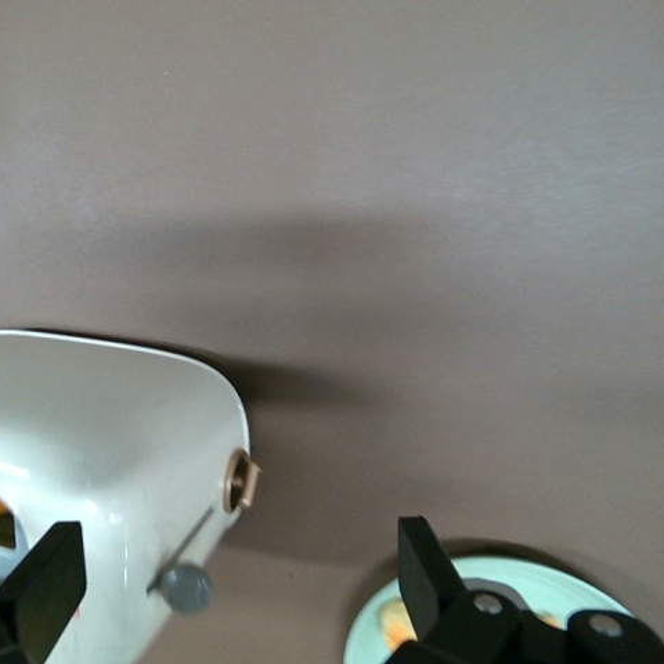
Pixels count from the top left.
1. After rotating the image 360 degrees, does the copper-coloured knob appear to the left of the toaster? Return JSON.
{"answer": "no"}
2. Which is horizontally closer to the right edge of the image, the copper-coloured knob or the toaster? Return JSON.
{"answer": "the copper-coloured knob"}
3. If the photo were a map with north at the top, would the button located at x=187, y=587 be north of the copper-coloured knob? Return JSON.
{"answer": "no"}
